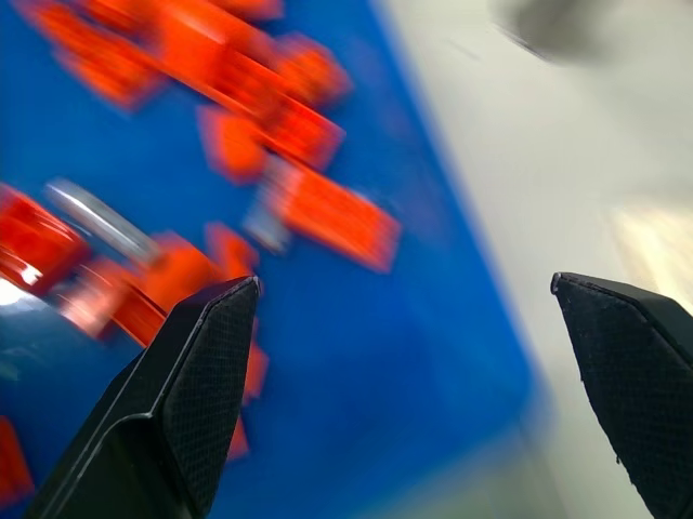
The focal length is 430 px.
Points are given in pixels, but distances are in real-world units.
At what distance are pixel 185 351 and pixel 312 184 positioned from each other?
0.523 ft

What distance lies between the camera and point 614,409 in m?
0.08

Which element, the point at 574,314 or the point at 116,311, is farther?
the point at 116,311

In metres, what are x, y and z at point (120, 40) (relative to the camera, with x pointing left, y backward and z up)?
(0.114, -0.219, 0.114)

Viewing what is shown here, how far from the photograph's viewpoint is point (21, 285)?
173 mm

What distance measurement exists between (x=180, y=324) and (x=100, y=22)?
0.22 m

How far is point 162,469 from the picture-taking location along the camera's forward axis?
0.06m

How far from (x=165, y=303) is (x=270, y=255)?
5.4 cm

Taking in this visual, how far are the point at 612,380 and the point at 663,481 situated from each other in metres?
0.02

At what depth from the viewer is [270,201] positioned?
0.22 meters

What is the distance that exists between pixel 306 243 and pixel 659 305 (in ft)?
0.54

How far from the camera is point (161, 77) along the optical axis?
223 mm

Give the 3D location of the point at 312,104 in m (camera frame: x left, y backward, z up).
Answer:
(0.016, -0.244, 0.089)

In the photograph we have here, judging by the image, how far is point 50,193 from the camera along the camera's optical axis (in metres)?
0.19

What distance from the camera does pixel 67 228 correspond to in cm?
18.6

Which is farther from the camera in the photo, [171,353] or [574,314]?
[574,314]

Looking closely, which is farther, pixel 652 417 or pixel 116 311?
pixel 116 311

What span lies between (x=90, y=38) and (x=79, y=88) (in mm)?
29

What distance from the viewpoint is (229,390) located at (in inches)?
3.22

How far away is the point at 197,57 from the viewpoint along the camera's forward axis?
217mm

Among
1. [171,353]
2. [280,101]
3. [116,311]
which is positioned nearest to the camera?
[171,353]

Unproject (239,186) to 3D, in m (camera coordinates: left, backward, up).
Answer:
(0.052, -0.219, 0.037)

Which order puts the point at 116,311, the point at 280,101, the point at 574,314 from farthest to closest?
the point at 280,101 → the point at 116,311 → the point at 574,314
